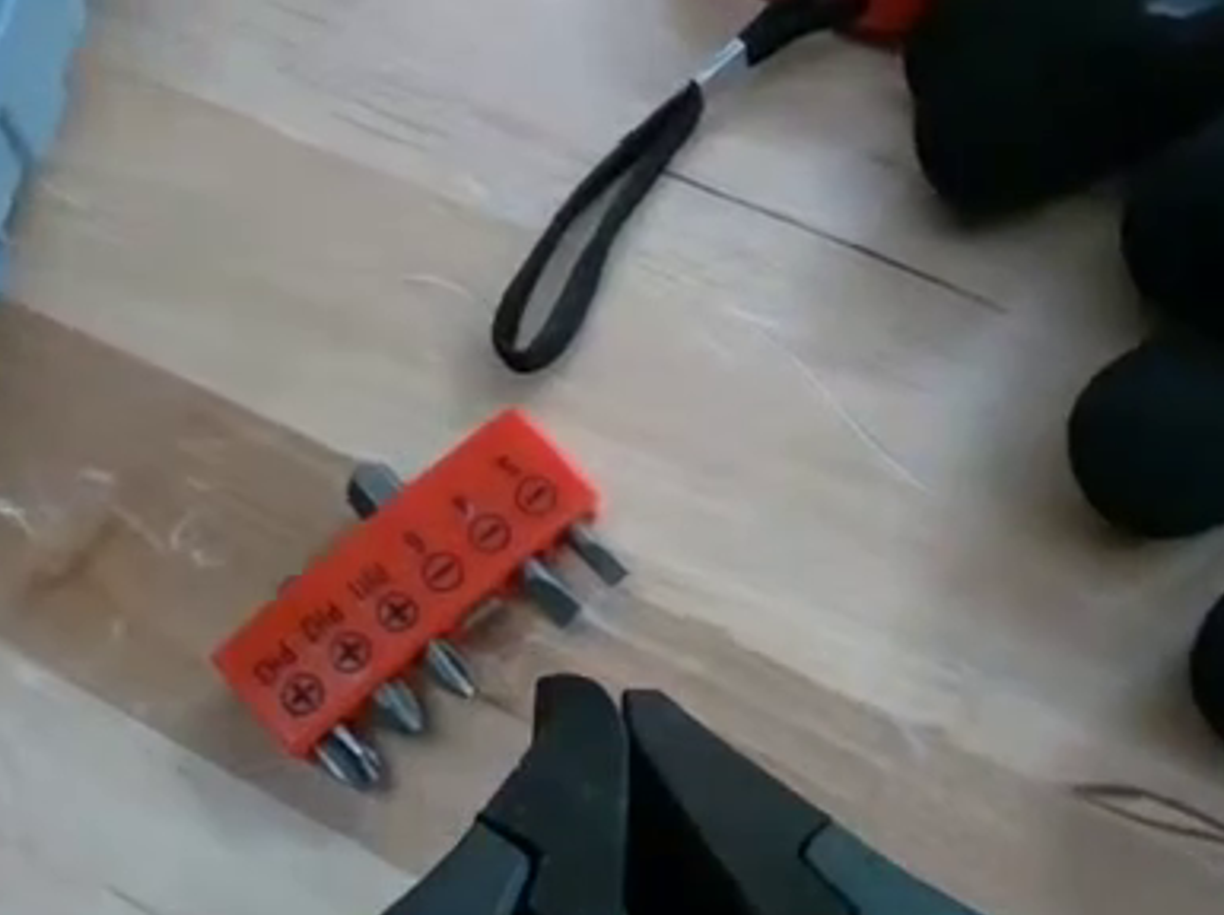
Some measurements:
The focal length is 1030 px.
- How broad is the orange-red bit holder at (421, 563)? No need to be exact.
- 2 cm.
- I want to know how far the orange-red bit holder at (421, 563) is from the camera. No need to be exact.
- 13 cm.
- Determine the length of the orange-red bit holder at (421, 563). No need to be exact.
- 5 cm.
